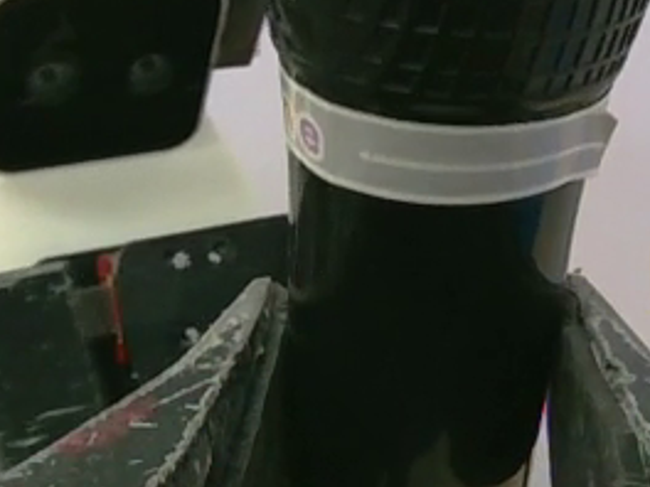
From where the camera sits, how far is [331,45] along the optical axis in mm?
102

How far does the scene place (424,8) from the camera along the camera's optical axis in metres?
0.095

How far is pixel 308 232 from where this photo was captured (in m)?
0.120

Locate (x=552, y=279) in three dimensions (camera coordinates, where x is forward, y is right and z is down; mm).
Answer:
(120, 26, 4)

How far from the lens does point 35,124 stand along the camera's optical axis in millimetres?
201

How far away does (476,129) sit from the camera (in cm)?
10.3

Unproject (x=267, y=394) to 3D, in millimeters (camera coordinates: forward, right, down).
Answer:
(120, -6, 16)

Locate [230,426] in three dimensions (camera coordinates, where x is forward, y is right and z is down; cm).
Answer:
(10.3, -0.8, 1.7)

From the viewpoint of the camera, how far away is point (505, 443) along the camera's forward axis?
127 millimetres

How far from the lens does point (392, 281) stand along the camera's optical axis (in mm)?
115

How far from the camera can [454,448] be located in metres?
0.126

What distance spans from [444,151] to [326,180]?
14mm

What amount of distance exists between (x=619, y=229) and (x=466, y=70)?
2.450 feet

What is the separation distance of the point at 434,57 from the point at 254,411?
41 mm

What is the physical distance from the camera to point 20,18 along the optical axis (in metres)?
0.185
